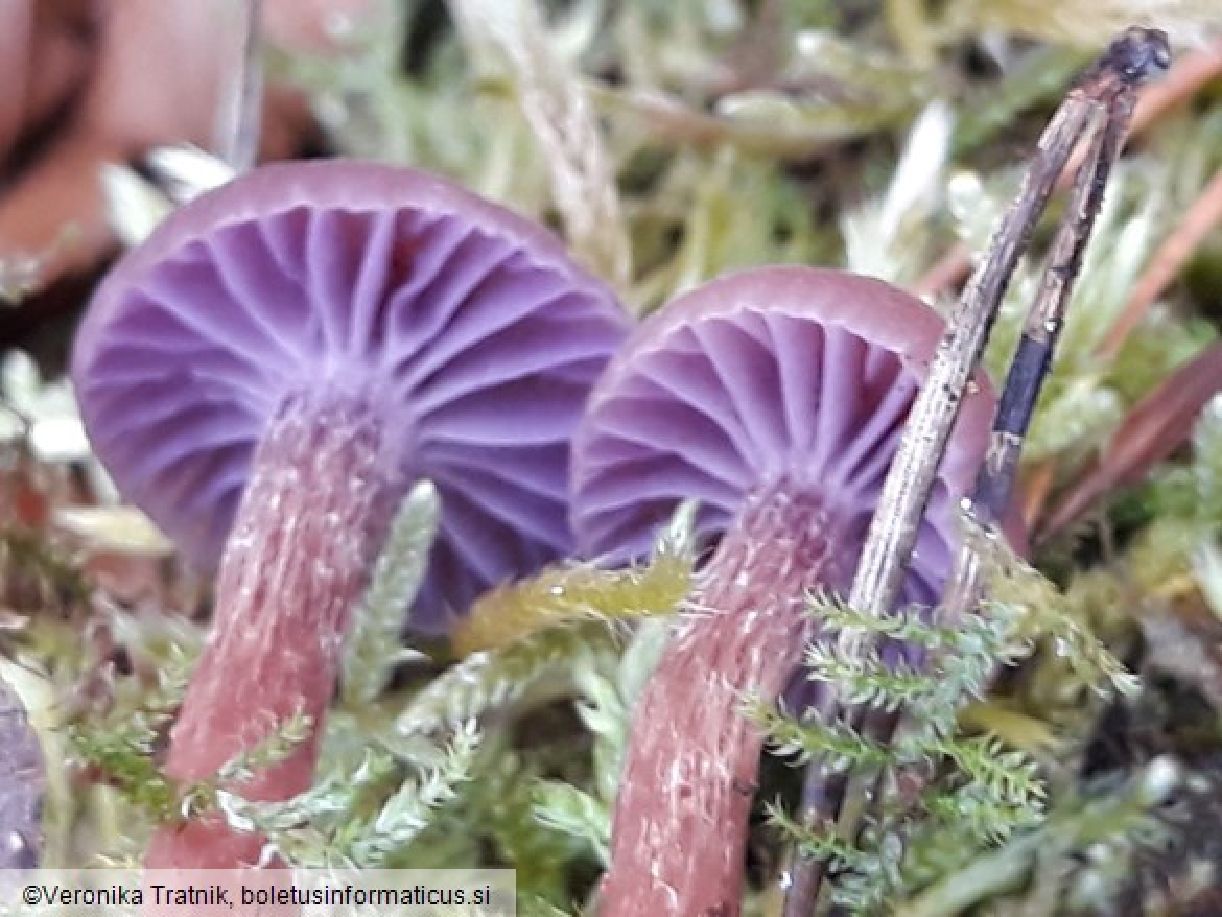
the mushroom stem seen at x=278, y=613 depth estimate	83 mm
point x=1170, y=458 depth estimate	88 mm
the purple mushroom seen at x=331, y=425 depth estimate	87 mm
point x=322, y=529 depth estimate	85 mm
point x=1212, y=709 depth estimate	82 mm
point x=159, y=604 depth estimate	94 mm
